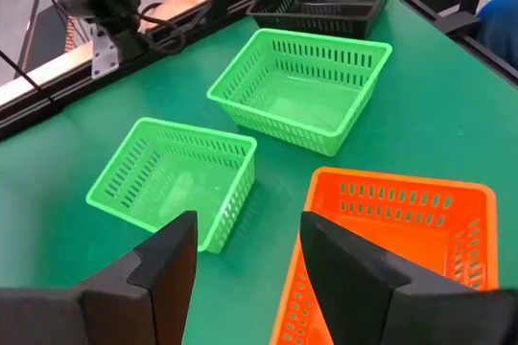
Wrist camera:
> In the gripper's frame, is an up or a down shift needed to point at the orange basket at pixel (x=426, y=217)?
down
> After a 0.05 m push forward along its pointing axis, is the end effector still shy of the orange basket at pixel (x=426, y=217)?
yep
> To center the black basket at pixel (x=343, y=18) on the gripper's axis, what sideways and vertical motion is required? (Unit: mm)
right 119 mm, up 101 mm
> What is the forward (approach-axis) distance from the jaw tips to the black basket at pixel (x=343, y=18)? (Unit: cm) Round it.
27 cm
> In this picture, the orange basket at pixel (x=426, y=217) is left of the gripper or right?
right
